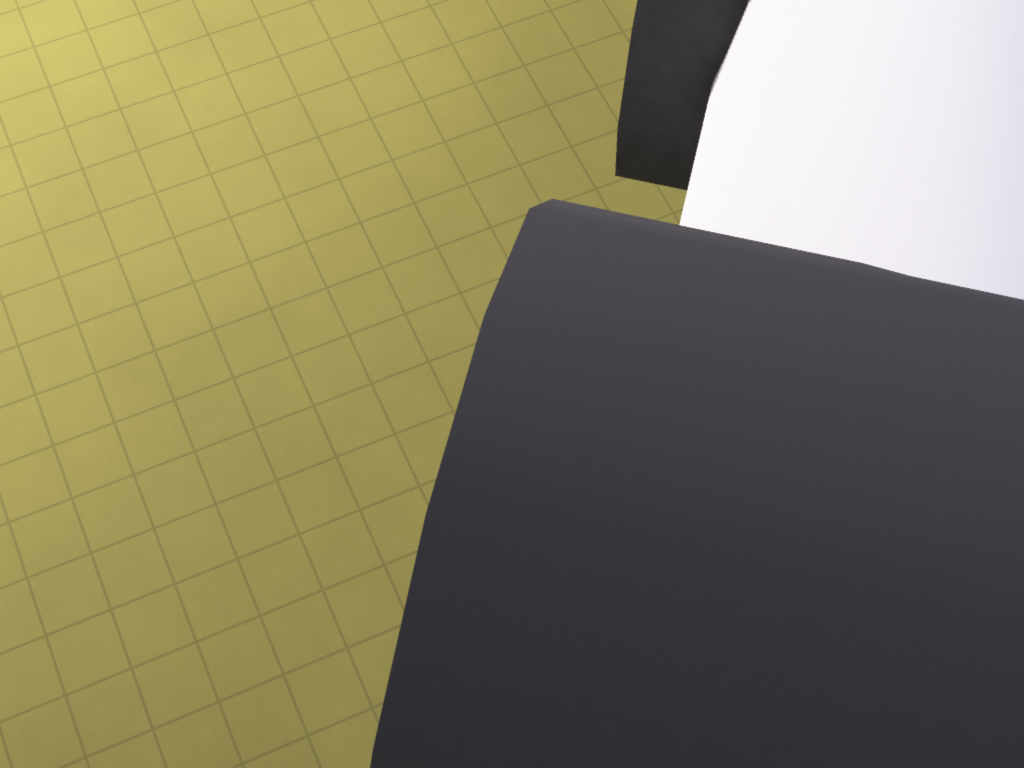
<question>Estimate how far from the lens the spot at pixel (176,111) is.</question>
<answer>approx. 0.555 metres</answer>
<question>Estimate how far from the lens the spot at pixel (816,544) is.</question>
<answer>approx. 0.161 metres</answer>
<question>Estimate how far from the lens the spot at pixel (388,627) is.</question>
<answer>approx. 0.465 metres</answer>
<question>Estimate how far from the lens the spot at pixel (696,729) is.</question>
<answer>approx. 0.159 metres</answer>
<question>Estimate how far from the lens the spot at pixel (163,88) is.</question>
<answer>approx. 0.560 metres</answer>
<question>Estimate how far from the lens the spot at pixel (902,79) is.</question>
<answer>approx. 0.243 metres</answer>
